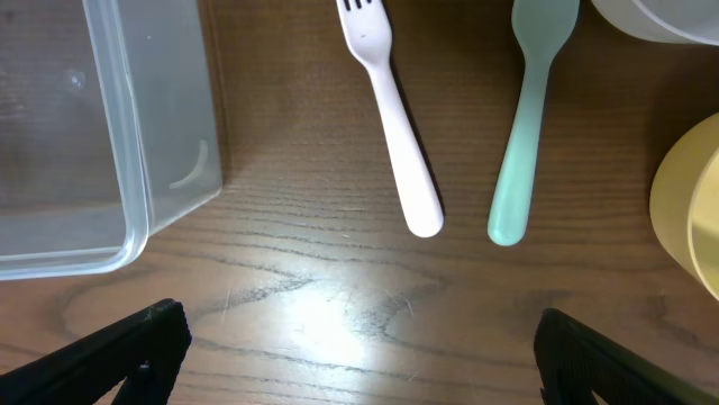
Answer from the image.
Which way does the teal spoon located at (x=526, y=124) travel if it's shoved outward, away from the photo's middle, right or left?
Right
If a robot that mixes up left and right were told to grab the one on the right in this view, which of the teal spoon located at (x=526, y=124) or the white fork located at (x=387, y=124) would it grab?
The white fork
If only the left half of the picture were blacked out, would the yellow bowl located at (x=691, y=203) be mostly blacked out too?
No
